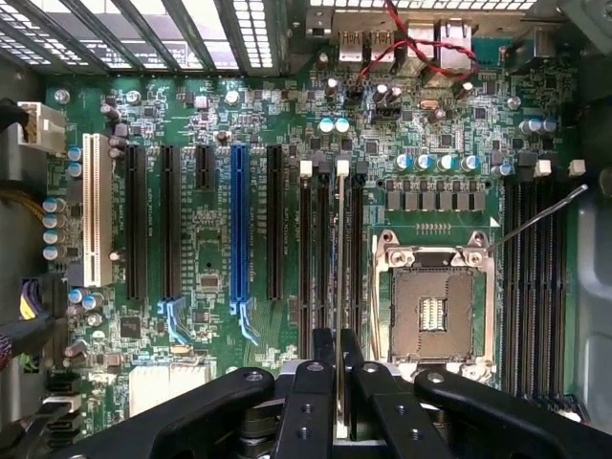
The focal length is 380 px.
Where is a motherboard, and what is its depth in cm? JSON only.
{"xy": [236, 215], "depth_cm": 21.9}
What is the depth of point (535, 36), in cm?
20.4
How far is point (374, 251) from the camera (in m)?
0.227
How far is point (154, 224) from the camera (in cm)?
22.4
